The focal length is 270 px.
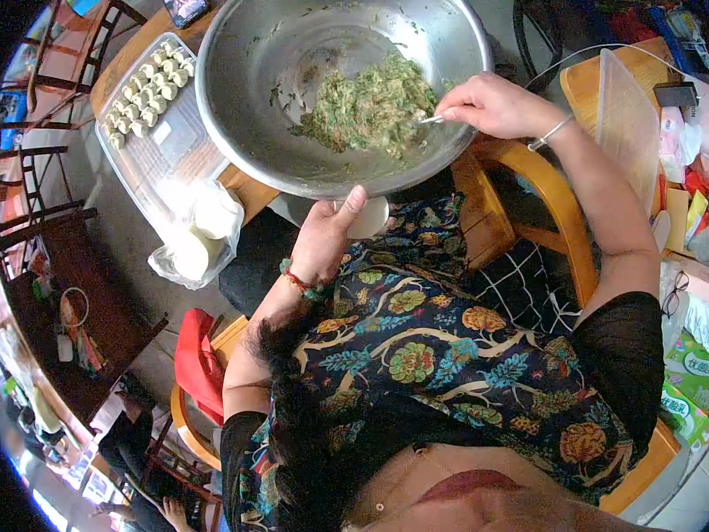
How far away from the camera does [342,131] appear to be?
385 millimetres

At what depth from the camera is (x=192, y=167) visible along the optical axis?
1.292 feet

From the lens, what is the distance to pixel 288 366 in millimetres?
241

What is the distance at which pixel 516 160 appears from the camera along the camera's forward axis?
0.466 metres

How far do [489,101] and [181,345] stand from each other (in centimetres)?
90.3

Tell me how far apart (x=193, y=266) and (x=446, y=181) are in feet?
1.528

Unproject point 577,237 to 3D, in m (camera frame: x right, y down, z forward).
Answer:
(0.461, -0.058, 0.425)

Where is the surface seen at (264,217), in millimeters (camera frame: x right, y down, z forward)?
(-200, -106, 573)

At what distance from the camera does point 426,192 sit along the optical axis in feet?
1.477

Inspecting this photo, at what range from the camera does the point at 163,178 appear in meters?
0.394

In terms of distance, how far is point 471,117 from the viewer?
23.2 centimetres

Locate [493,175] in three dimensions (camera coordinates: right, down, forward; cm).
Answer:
(33.9, -22.3, 58.2)

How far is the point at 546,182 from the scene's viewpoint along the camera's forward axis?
17.16 inches

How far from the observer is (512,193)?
59.3 cm

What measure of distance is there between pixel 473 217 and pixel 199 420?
3.084ft

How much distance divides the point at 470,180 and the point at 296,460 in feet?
2.059

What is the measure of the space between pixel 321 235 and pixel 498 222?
0.503 m
